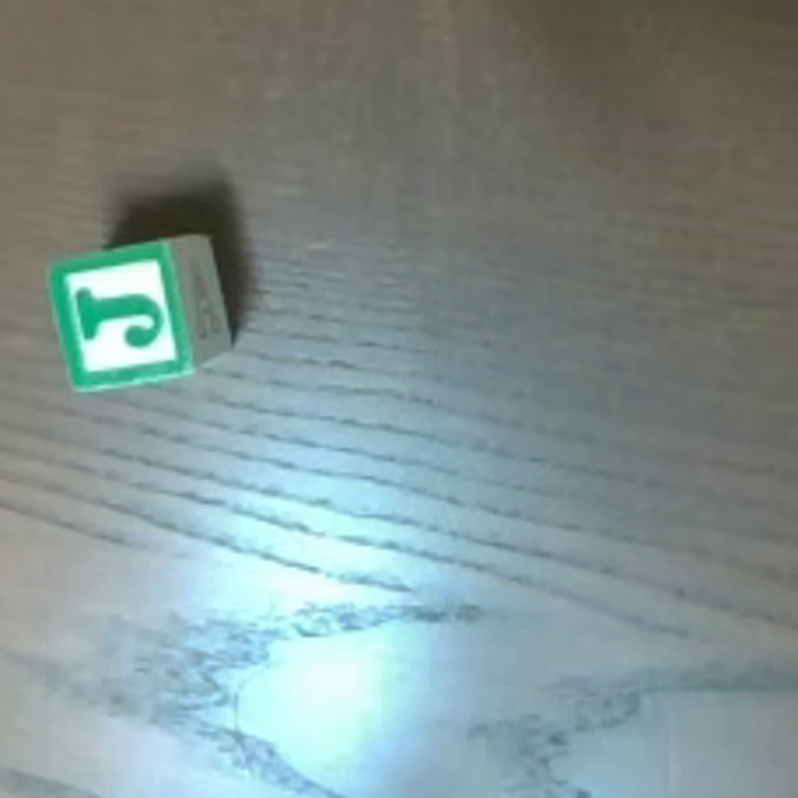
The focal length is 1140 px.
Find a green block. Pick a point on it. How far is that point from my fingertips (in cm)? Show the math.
Where the fingertips would meet: at (321, 713), depth: about 9.5 cm
Green block: at (141, 323), depth: about 24.7 cm
Ahead = object depth - fingertip depth = 24.7 - 9.5 = 15.2 cm
Right of the fingertips: about -4.1 cm
Down from the fingertips: about -3.1 cm
Distance = sqrt(ahead^2 + right^2 + down^2) = sqrt(15.2^2 + (-4.1)^2 + (-3.1)^2) = 16.0 cm
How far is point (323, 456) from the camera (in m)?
0.28
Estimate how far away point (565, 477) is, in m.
0.27
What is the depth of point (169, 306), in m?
0.24
